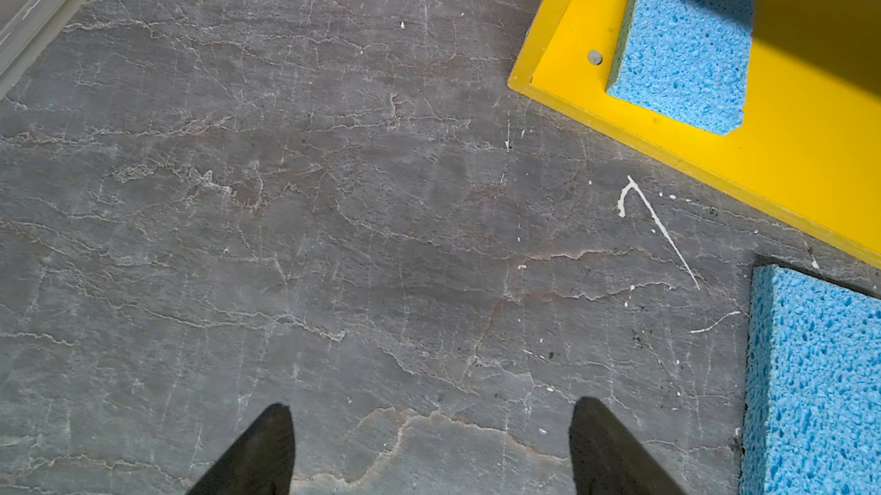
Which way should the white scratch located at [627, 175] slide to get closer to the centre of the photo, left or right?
Left

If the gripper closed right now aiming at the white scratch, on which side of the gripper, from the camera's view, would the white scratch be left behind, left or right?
Right

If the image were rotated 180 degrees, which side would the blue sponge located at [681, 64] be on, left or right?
Left

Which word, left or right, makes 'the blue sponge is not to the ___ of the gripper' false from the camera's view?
Right

